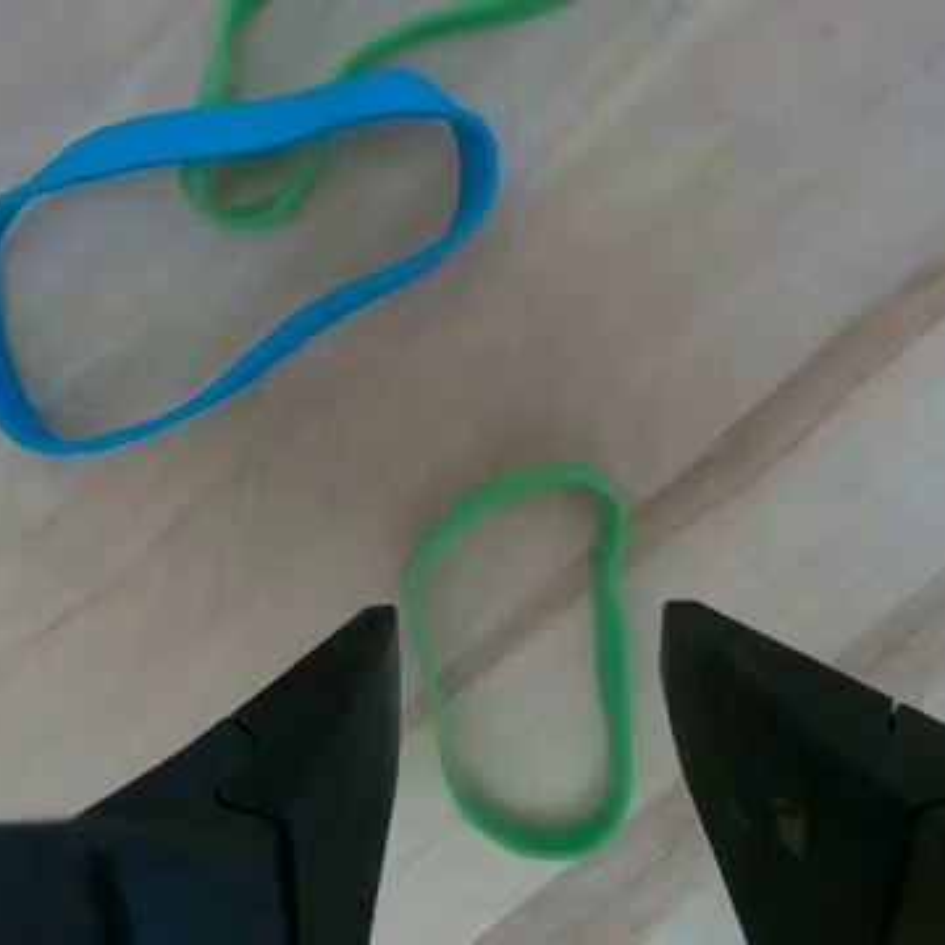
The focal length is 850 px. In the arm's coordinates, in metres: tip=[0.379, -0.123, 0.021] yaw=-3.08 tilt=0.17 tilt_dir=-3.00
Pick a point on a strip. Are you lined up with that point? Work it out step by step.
Strip: at (263, 127)
Where the gripper would land: (491, 560)
Error right in the picture ≈ -0.029 m
Error up in the picture ≈ 0.060 m
Picture right, in the arm's axes = (cos(yaw), sin(yaw)) = (cos(-3.08), sin(-3.08)) = (-0.998, -0.062)
Picture up, in the arm's axes = (-sin(yaw), cos(yaw)) = (0.062, -0.998)
Move = error right × picture right + error up × picture up = -0.029 × (-0.998, -0.062) + 0.060 × (0.062, -0.998) = (0.033, -0.058) m
New position = tip + move = (0.379, -0.123) + (0.033, -0.058) = (0.412, -0.181) m
Distance to move = √(0.033² + (-0.058)²) = 0.067 m
Lined up (within 0.02 m)? 0.067 ≥ 0.02, so no
